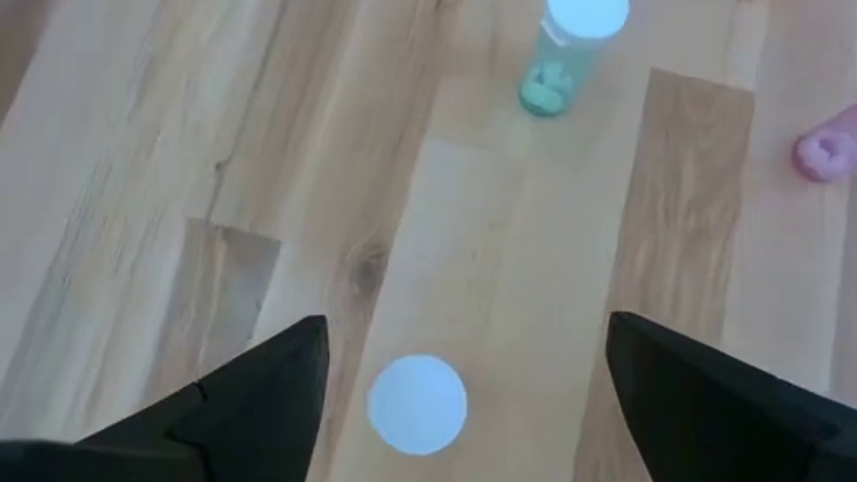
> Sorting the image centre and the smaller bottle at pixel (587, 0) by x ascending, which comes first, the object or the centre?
The centre
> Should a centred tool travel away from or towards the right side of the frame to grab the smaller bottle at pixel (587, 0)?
Towards
